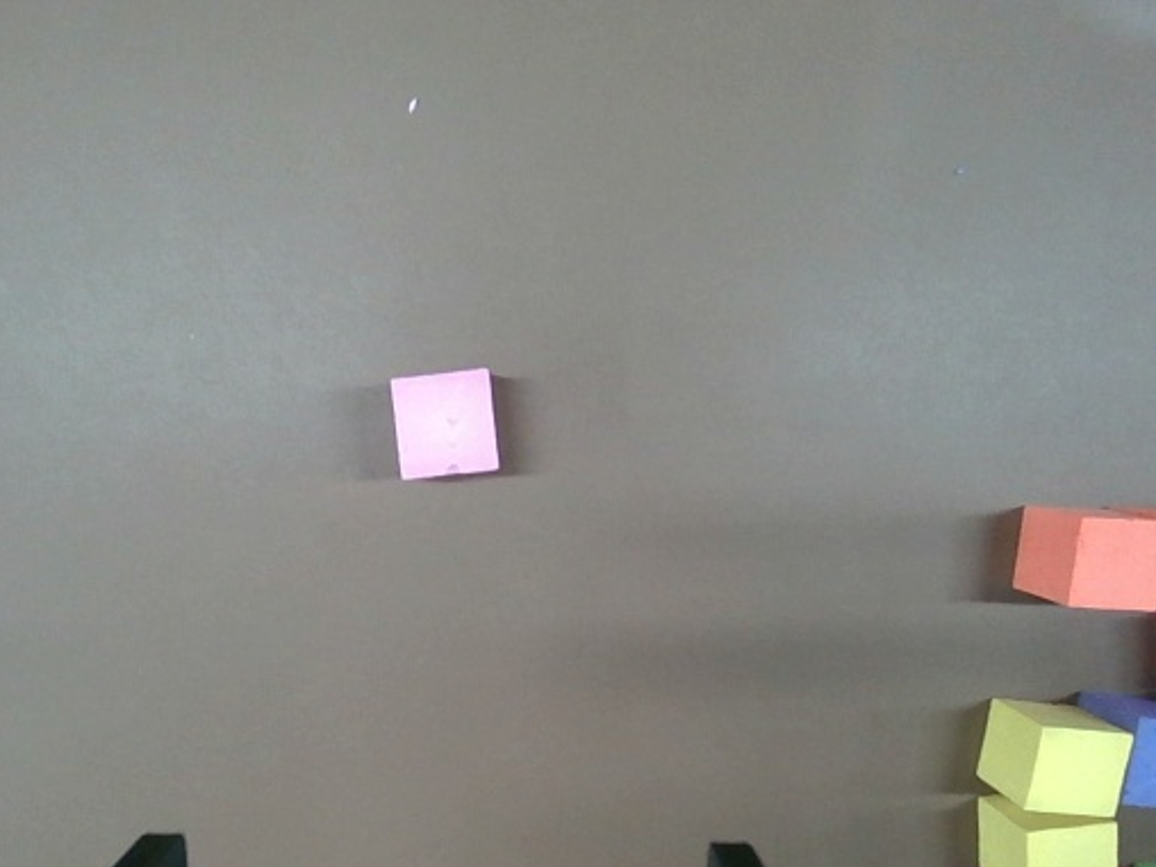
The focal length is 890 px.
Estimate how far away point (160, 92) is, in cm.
55.8
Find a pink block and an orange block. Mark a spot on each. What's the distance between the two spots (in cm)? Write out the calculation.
Pink block: at (442, 410), depth ≈ 53.7 cm
Orange block: at (1095, 558), depth ≈ 55.2 cm
Gap across the image ≈ 42.1 cm
Depth gap = 55.2 − 53.7 = 1.5 cm
Distance = √(gap across the image² + depth gap²) = √(42.1² + 1.5²) = 42.1 cm
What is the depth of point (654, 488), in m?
0.605
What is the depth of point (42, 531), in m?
0.601
